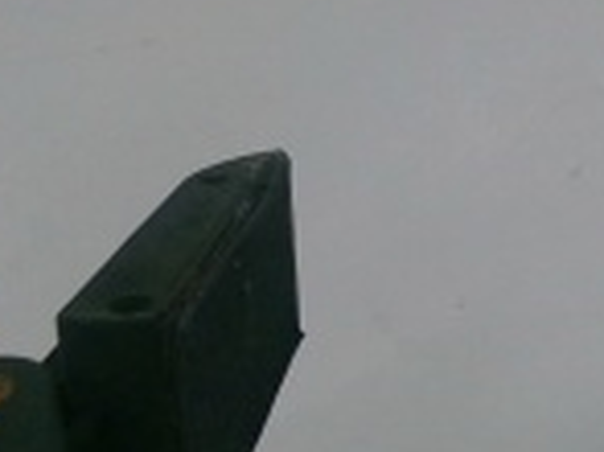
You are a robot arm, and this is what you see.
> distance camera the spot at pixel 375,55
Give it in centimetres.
29.3 cm
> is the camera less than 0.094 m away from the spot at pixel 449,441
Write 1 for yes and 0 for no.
0
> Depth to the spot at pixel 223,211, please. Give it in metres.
0.090 m
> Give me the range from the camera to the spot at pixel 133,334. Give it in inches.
2.8 in
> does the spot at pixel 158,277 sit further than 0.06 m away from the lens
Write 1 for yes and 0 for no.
1
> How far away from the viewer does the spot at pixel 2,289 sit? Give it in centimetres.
24.9 cm
